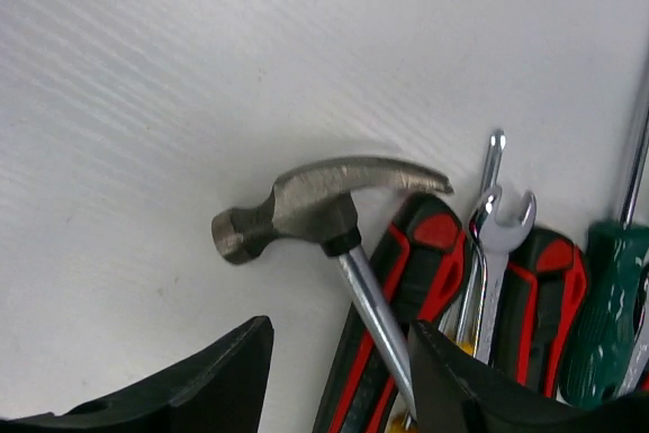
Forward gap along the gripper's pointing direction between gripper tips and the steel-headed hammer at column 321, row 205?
0.034m
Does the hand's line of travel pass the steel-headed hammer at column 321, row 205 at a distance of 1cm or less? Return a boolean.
false
